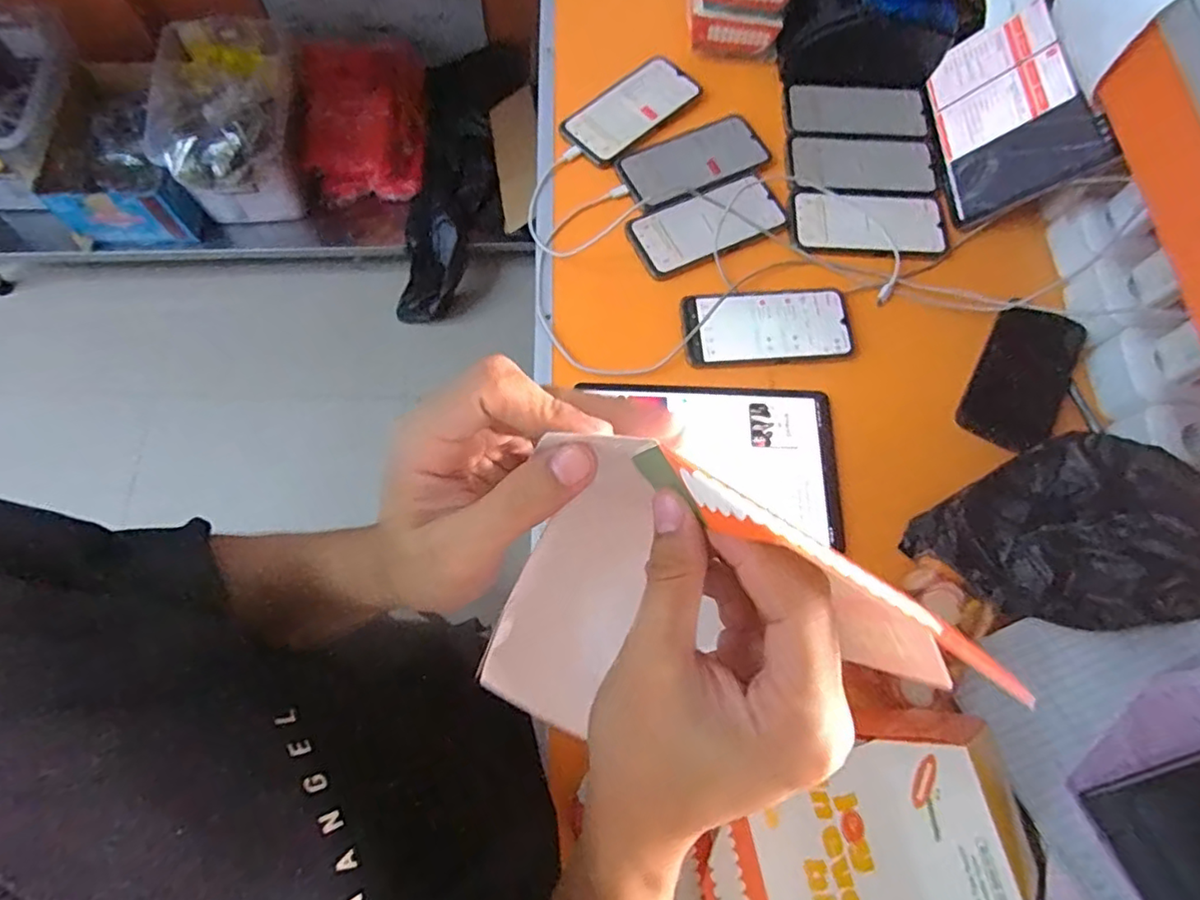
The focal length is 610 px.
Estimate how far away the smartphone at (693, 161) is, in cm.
70.0
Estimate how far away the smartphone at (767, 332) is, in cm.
62.0
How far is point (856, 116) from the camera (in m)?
0.71
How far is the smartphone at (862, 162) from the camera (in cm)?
69.8
